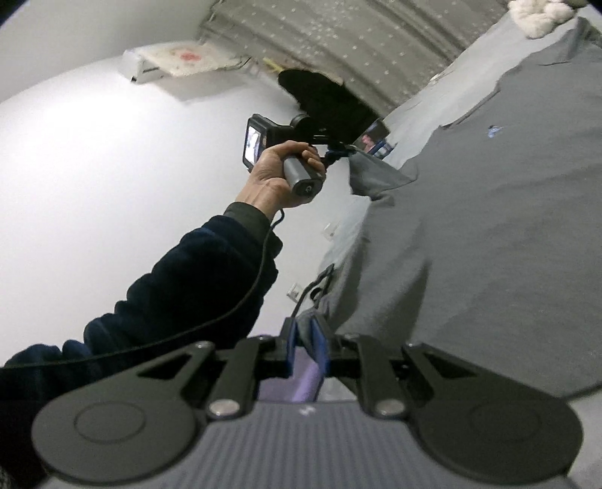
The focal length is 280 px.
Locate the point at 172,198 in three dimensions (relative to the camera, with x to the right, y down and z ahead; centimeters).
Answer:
(-67.1, -30.4, 127.2)

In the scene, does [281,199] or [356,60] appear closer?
[281,199]

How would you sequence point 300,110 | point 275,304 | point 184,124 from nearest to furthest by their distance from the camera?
point 275,304, point 184,124, point 300,110

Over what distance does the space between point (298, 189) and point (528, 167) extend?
273 mm

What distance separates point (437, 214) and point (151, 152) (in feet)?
5.090

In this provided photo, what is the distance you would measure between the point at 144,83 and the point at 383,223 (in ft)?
7.149

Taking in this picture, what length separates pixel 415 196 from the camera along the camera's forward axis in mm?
403

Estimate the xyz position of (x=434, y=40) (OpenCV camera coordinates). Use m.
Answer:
(1.078, -1.842, 1.620)

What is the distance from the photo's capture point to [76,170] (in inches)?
40.18

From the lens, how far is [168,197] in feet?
4.132

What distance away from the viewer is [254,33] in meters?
2.135

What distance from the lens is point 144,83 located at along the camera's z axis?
1.555 meters

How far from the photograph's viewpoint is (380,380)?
67 mm

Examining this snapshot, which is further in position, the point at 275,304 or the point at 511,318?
the point at 275,304

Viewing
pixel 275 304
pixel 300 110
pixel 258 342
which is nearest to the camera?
pixel 258 342

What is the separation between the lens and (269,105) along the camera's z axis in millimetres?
2223

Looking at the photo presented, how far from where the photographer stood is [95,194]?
1039 mm

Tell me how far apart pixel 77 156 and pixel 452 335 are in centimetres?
170.3

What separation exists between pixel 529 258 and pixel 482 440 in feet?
0.547

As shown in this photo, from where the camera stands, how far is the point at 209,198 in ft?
4.565

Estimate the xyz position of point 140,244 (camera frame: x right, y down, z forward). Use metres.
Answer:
(-0.726, -0.066, 1.078)

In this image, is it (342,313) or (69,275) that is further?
(69,275)

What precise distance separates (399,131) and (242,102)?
5.164 ft
